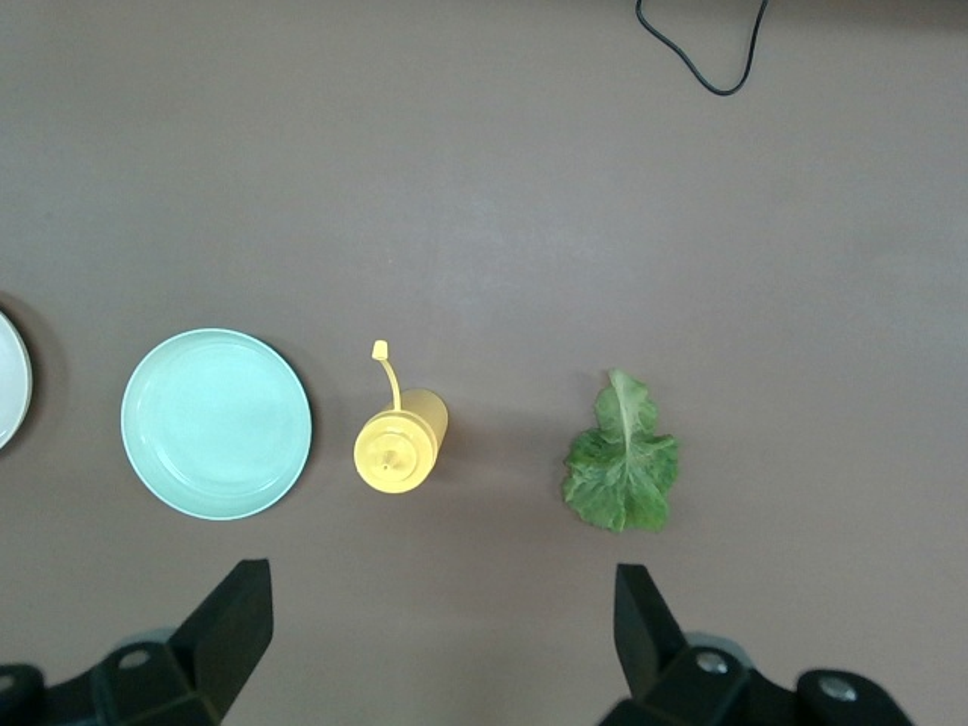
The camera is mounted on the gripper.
Query: Tell me whether the yellow squeeze bottle is left or right of the end effector.
Result: left
Query: fingertips to the yellow squeeze bottle, forward component along the gripper's axis only (meters)?
Result: 0.28 meters
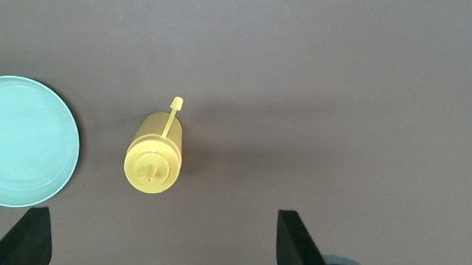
Query: Tell me whether the yellow squeeze bottle is left or right of the end effector.
Result: left
Query: fingertips to the yellow squeeze bottle, forward component along the gripper's axis only (meters)?
Result: 0.25 meters
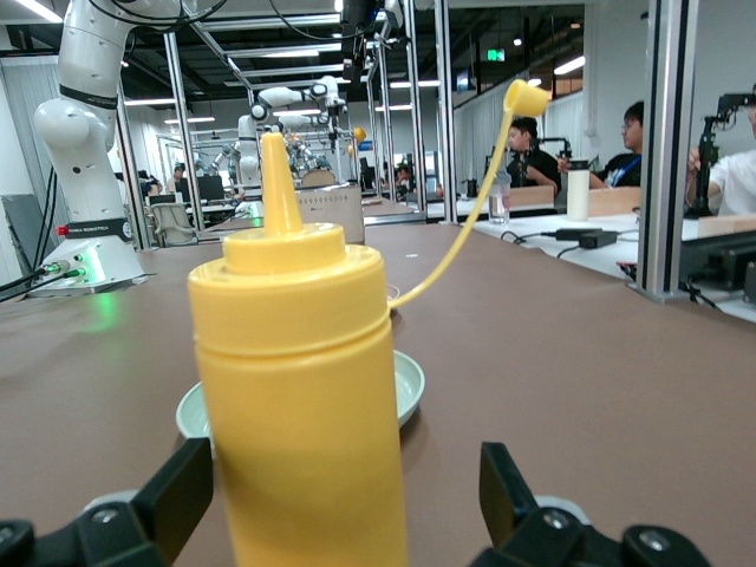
Query: Tell me whether the bottle at column 289, row 312 is left or right of the end effector.
Result: left
Query: fingertips to the plate at column 193, row 422, forward component along the gripper's axis only (meters)?
Result: 0.18 meters
